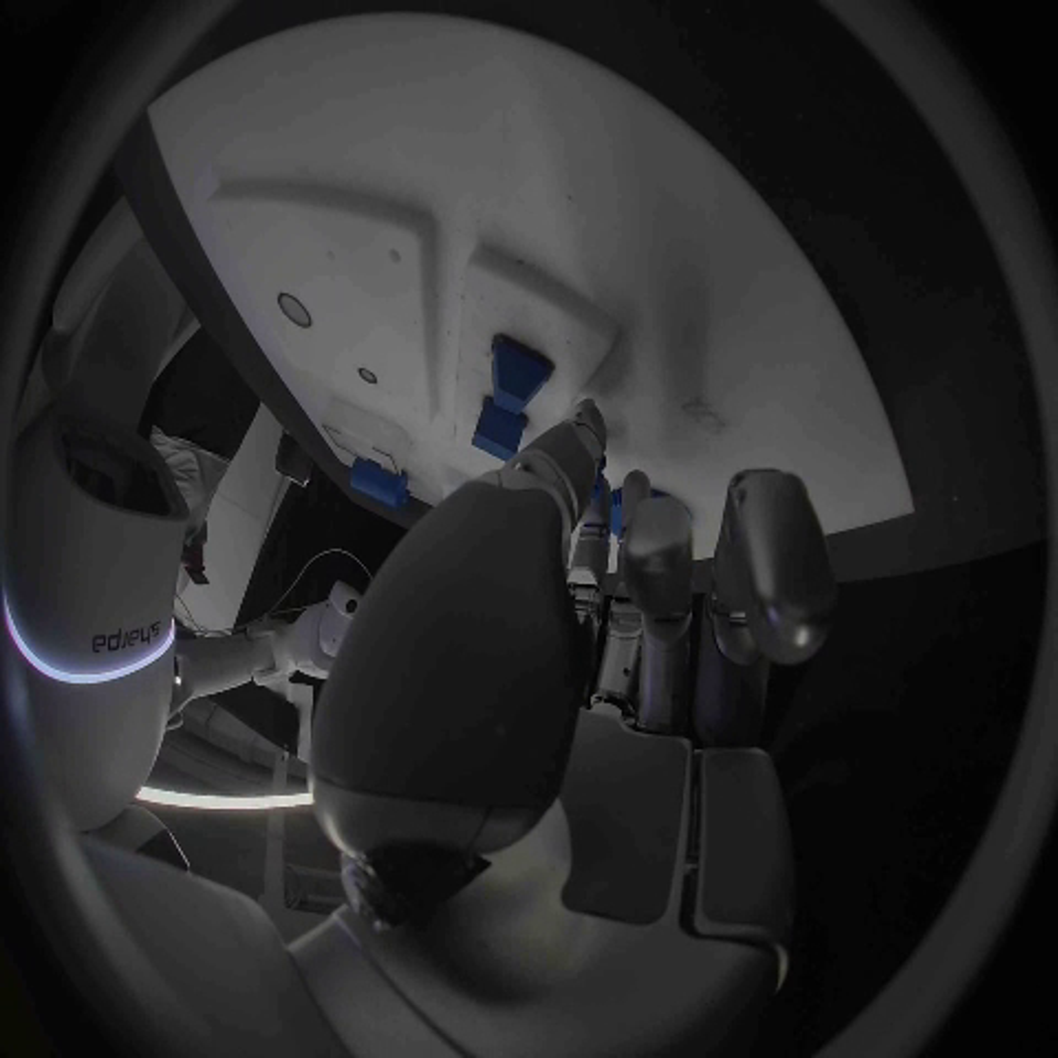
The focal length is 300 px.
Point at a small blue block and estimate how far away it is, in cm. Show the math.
Pixel: (519, 373)
Edge pixels: (496, 402), (526, 348)
Span in the image = √((526 - 496)² + (402 - 348)²) = 62 px
Real span ≈ 2.0 cm
Depth = focal length × real span / span in the image = 300 × 2.0 / 62 = 9.7 cm
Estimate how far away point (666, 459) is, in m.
0.142
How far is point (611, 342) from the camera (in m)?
0.090
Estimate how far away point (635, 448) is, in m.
0.144
